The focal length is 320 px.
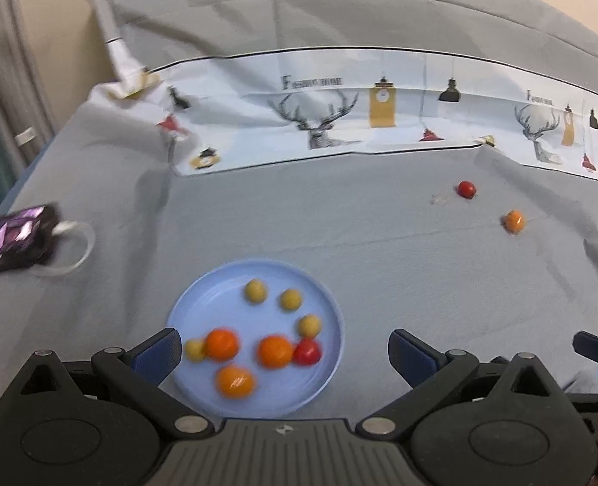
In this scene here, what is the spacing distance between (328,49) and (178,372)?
61.9 centimetres

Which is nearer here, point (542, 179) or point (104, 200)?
point (104, 200)

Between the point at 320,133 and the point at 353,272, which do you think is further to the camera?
the point at 320,133

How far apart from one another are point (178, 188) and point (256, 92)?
25.4 cm

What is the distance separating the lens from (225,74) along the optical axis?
56.5cm

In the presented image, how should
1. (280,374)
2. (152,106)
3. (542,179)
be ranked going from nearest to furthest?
(280,374) → (152,106) → (542,179)

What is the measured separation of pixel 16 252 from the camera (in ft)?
0.716

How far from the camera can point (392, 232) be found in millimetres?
478

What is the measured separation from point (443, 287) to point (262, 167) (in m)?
0.376

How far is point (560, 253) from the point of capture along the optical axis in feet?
1.462

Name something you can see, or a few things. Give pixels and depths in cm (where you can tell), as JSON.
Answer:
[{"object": "loose red tomato", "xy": [466, 189], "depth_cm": 52.6}, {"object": "light blue plate", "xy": [322, 307], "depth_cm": 36.9}, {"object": "loose small orange", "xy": [514, 221], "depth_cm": 47.6}, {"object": "phone", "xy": [2, 243]}]

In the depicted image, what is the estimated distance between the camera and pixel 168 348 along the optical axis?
121 millimetres

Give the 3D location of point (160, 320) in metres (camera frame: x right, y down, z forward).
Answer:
(-0.166, 0.092, 0.350)

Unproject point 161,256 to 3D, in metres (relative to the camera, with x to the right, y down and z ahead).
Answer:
(-0.194, 0.018, 0.425)

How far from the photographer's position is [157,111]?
19.64 inches

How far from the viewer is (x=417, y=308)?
1.276 feet

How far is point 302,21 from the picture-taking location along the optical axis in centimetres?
52.1

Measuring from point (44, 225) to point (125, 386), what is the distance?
27.9 centimetres
